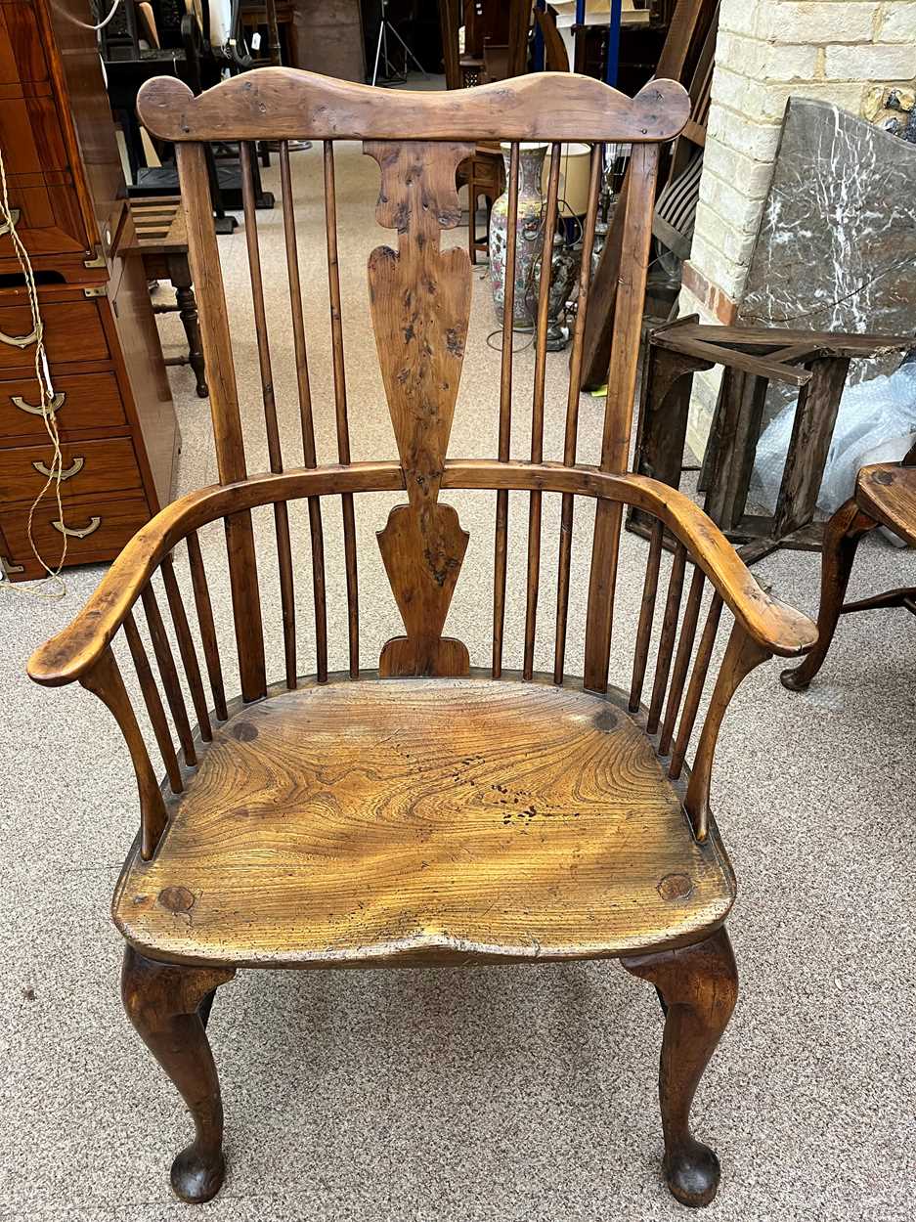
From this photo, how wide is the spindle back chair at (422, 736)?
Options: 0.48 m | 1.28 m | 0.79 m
0.79 m
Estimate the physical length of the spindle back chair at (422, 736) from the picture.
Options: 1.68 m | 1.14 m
1.14 m
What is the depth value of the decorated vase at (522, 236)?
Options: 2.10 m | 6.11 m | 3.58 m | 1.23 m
3.58 m
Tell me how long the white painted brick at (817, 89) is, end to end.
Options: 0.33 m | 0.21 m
0.21 m
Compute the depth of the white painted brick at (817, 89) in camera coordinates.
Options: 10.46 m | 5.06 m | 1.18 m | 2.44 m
2.44 m
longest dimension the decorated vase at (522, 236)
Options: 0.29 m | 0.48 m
0.48 m
